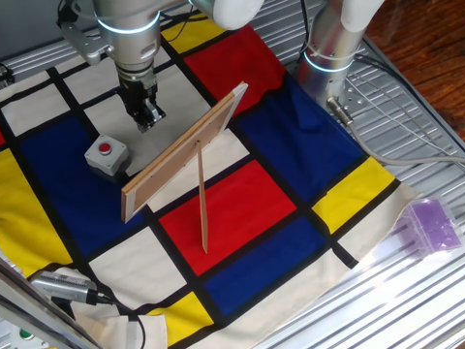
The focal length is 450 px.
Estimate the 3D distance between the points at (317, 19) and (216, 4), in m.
0.455
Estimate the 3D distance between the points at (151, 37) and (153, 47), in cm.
2.4
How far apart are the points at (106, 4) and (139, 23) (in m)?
0.056
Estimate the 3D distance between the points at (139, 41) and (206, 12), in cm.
12.1
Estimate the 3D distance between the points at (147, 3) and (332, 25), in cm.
47.6
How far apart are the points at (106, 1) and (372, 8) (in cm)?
56.7
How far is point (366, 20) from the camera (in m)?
0.956
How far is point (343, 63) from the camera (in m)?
1.059
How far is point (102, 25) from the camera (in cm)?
69.8
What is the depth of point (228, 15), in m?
0.634
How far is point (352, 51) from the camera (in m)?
1.034
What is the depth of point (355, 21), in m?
0.936
